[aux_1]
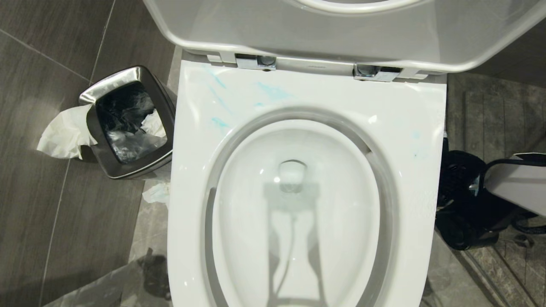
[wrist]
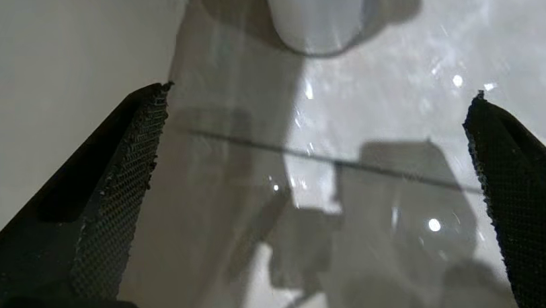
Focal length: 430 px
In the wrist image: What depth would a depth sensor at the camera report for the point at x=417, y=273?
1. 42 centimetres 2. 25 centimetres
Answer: 2. 25 centimetres
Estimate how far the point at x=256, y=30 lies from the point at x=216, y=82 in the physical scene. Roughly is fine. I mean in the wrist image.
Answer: 4 centimetres.
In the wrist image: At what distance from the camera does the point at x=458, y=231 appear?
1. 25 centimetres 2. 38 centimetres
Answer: 1. 25 centimetres
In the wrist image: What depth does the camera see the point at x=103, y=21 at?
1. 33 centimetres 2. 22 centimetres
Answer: 2. 22 centimetres
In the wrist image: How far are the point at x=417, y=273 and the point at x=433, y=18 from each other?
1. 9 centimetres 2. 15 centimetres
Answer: 2. 15 centimetres
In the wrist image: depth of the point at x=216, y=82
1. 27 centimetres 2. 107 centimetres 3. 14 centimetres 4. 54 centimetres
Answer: 1. 27 centimetres
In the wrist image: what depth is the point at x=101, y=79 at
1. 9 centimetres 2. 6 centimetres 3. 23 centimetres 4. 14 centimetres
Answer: 3. 23 centimetres
